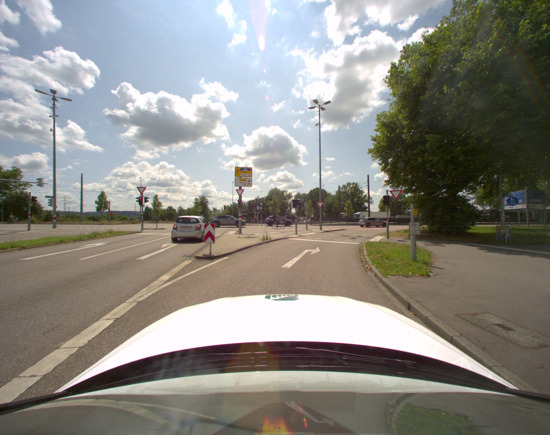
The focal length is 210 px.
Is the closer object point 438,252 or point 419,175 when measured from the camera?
point 438,252

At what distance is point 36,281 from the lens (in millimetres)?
4612

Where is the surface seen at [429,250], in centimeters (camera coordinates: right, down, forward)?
(650, 148, 889)

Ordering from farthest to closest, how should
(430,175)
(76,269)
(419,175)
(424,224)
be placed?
(424,224) > (430,175) > (419,175) > (76,269)

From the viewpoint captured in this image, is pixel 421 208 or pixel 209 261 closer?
pixel 209 261

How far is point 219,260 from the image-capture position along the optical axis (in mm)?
7203

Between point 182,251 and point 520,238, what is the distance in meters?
23.2

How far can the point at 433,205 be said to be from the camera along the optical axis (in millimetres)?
16229

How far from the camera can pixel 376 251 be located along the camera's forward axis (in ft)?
27.7

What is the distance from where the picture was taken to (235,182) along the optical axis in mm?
19685

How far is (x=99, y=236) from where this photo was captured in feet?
46.3

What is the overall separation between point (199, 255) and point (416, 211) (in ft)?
60.0

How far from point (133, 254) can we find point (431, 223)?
19.4m

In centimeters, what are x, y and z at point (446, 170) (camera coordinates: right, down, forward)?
(1196, -321, 1466)

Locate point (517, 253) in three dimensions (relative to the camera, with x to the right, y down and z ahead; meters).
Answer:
(10.34, 1.58, 8.90)

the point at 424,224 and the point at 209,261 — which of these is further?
the point at 424,224

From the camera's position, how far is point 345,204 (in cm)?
7023

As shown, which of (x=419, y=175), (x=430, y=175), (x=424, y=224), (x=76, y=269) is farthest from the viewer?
(x=424, y=224)

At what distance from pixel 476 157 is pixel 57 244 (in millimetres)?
23183

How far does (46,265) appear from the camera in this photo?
610 centimetres

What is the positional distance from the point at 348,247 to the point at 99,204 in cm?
6572

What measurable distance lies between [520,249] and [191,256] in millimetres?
15830

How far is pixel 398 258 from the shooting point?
713 cm
